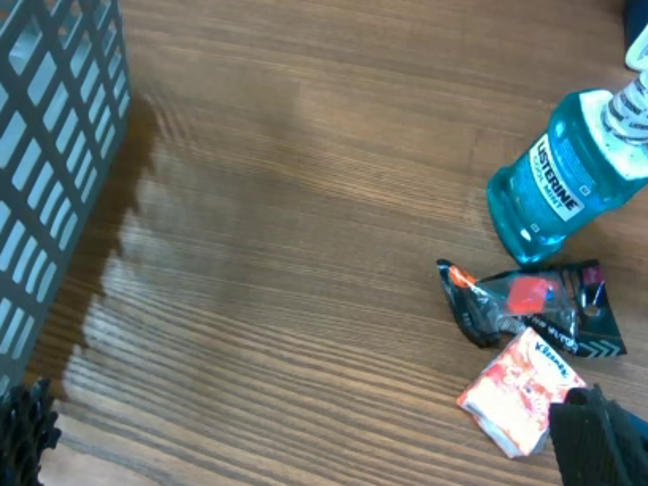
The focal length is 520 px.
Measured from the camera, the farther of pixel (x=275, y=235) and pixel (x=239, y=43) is pixel (x=239, y=43).
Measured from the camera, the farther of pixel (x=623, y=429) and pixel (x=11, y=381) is pixel (x=11, y=381).
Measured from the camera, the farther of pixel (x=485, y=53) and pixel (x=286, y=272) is pixel (x=485, y=53).
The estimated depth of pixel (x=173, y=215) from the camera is 40 cm.
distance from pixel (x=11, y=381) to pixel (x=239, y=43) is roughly 34 cm
